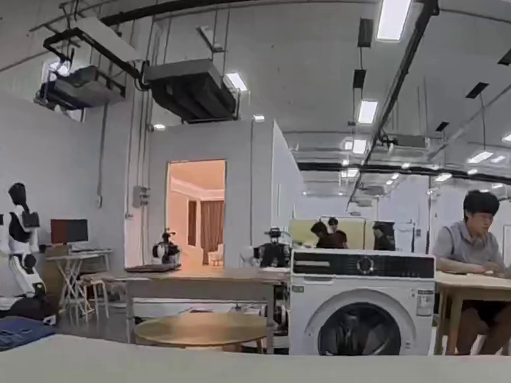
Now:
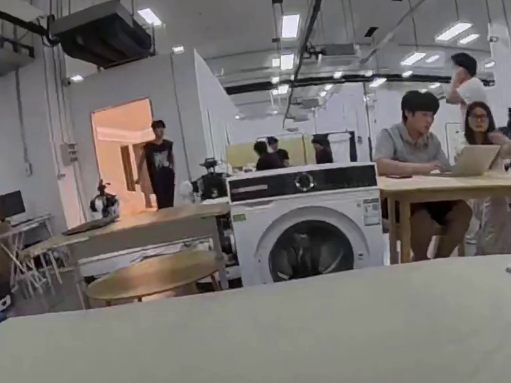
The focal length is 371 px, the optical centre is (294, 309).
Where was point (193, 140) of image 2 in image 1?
[260, 208]
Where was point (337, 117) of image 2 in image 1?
[399, 207]
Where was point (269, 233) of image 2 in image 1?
[323, 309]
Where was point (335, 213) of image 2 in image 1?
[389, 299]
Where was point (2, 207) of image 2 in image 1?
[67, 231]
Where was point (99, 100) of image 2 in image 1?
[178, 152]
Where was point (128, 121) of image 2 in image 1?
[202, 178]
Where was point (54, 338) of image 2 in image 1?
[103, 363]
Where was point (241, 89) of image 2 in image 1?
[313, 167]
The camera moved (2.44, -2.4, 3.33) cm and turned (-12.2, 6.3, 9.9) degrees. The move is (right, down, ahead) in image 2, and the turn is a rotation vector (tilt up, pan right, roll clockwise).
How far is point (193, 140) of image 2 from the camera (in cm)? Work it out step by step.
In image 1: (260, 208)
Lens distortion: too large to triangulate
Estimated depth: about 562.5 cm
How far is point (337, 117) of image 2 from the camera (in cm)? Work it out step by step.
In image 1: (399, 207)
Lens distortion: too large to triangulate
Estimated depth: about 719.4 cm
